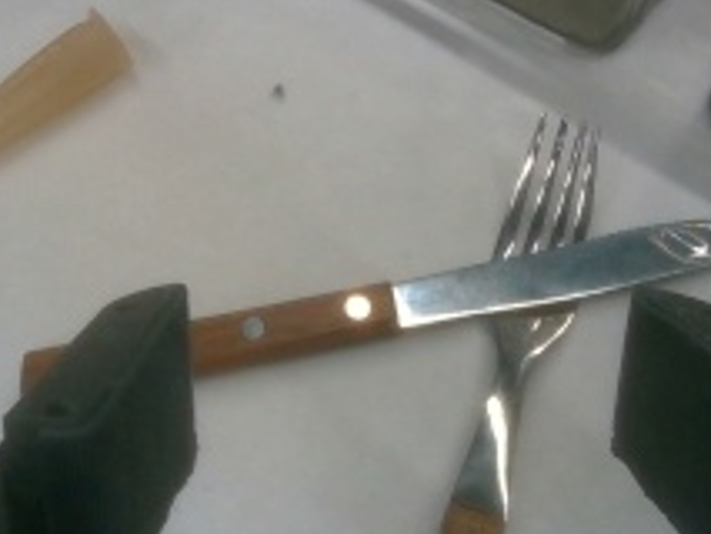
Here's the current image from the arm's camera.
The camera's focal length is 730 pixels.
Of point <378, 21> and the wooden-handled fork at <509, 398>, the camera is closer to the wooden-handled fork at <509, 398>.
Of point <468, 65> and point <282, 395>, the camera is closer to point <282, 395>.
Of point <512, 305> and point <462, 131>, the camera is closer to point <512, 305>.
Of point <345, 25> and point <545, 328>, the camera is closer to point <545, 328>.
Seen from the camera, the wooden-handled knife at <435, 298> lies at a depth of 0.190 metres.
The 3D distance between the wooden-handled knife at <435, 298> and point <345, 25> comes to 0.104 metres.
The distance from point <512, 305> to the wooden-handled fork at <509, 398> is 0.024 metres.
